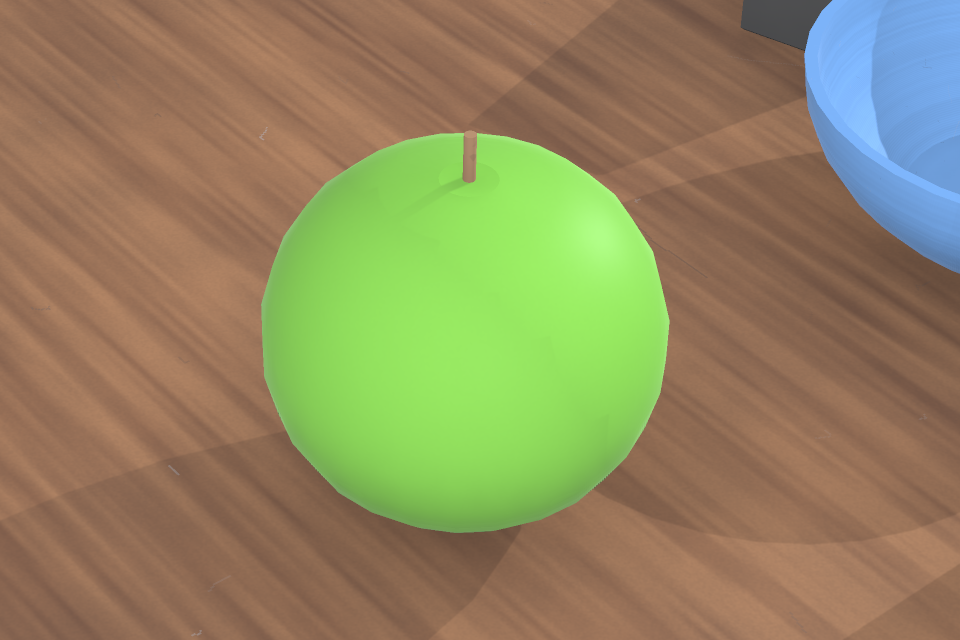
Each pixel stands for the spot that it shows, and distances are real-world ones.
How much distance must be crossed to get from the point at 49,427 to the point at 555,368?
0.408ft

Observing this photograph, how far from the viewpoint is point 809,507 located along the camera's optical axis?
1.732 feet

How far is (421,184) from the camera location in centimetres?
48.7

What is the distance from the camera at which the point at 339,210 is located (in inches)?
19.26

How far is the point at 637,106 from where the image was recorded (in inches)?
25.29

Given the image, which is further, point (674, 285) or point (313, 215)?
point (674, 285)

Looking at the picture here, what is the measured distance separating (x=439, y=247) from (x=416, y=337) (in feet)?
0.058

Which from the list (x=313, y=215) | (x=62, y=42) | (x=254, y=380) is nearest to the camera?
(x=313, y=215)

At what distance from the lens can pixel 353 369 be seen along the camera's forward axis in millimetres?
476

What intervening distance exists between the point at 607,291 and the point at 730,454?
7.3 centimetres

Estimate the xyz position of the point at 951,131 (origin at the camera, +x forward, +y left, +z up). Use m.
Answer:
(0.628, -0.115, 0.046)

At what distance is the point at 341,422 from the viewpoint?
0.482 meters

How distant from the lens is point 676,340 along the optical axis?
57.0 centimetres

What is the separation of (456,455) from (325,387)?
0.028 meters

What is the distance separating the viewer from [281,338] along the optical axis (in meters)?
0.491

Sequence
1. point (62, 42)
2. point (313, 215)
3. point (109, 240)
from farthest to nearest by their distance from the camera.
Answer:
1. point (62, 42)
2. point (109, 240)
3. point (313, 215)

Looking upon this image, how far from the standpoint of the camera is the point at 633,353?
19.15 inches

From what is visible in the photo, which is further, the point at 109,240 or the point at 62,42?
the point at 62,42

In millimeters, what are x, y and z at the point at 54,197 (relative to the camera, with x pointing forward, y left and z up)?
(606, 100, 29)

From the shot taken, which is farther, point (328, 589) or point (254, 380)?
point (254, 380)

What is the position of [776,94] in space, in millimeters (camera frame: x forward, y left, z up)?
(648, -75, 57)
